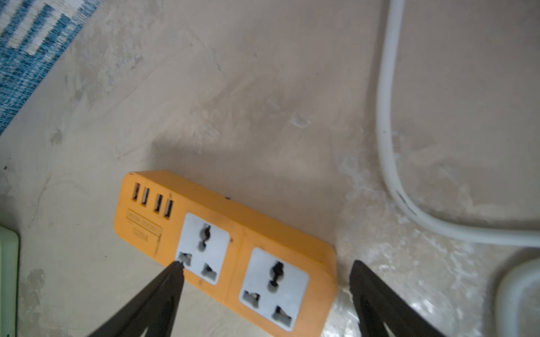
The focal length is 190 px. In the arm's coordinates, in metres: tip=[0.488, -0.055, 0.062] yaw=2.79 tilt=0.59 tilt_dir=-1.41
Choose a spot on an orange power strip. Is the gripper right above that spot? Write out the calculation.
Orange power strip: at (257, 233)
Where the gripper would land: (276, 262)
Error right in the image: about -0.011 m
Error up in the image: about 0.014 m
Image right, in the arm's axes = (cos(yaw), sin(yaw)) = (cos(2.79), sin(2.79)) = (-0.939, 0.344)
Image up, in the arm's axes = (-sin(yaw), cos(yaw)) = (-0.344, -0.939)
Move = error right * image right + error up * image up = -0.011 * (-0.939, 0.344) + 0.014 * (-0.344, -0.939) = (0.006, -0.017) m
Target = tip + move = (0.488, -0.055) + (0.006, -0.017) = (0.494, -0.072) m
Distance to move = sqrt(0.006^2 + (-0.017)^2) = 0.018 m
Lined up (within 0.02 m)? 0.018 < 0.02, so yes
